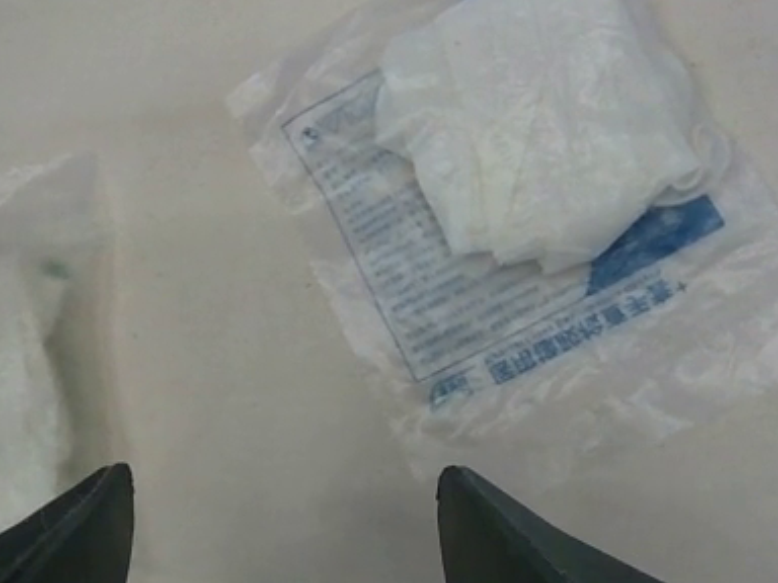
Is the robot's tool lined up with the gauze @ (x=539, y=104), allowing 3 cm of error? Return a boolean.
false
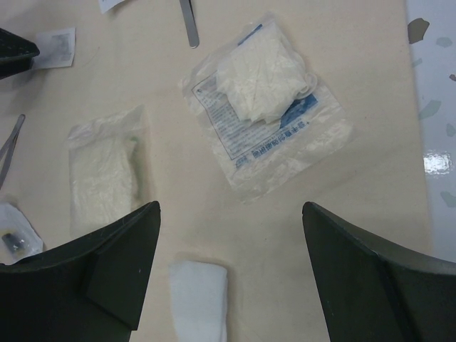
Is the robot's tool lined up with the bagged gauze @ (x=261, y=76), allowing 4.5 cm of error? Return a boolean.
true
